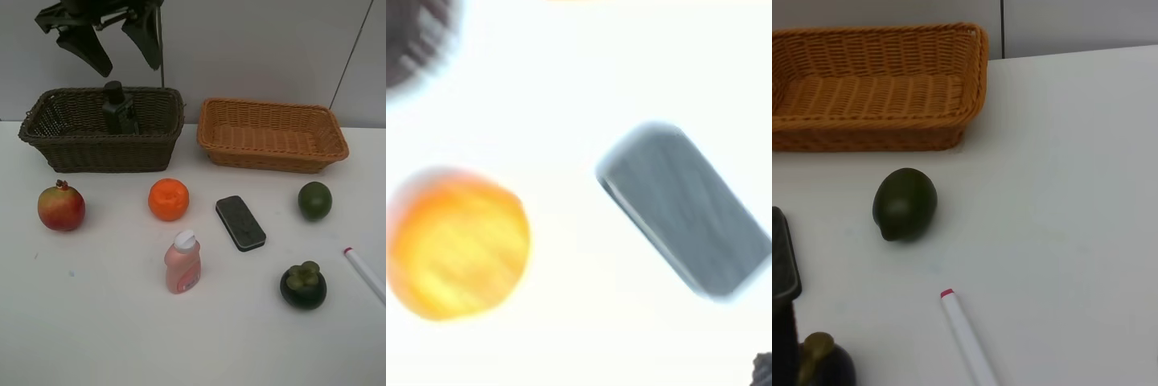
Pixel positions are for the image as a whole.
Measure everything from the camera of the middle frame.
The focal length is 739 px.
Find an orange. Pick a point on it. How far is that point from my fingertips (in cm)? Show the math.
Where the fingertips would meet: at (525, 379), depth ~ 12.4 cm
Orange: at (456, 244), depth ~ 33.2 cm
Ahead = object depth - fingertip depth = 33.2 - 12.4 = 20.8 cm
Right of the fingertips ~ -2.6 cm
Down from the fingertips ~ -1.0 cm
Distance = sqrt(ahead**2 + right**2 + down**2) = sqrt(20.8**2 + (-2.6)**2 + (-1.0)**2) = 21.0 cm
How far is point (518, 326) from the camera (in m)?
0.383
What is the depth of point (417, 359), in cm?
36.6
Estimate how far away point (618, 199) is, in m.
0.398
